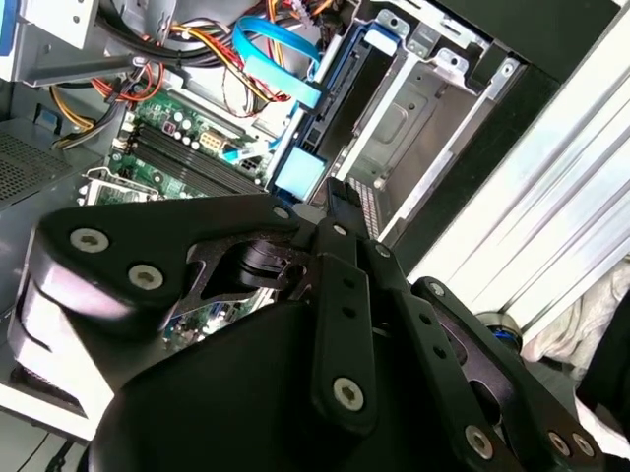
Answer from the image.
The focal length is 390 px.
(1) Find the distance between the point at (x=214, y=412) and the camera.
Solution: 0.060 metres
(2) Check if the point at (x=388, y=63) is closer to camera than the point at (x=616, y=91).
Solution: Yes
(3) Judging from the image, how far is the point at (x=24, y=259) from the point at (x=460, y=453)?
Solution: 0.395 metres
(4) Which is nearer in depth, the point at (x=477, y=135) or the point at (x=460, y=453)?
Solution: The point at (x=460, y=453)
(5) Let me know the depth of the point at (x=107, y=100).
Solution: 0.325 metres
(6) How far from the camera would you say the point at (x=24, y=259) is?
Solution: 0.341 metres
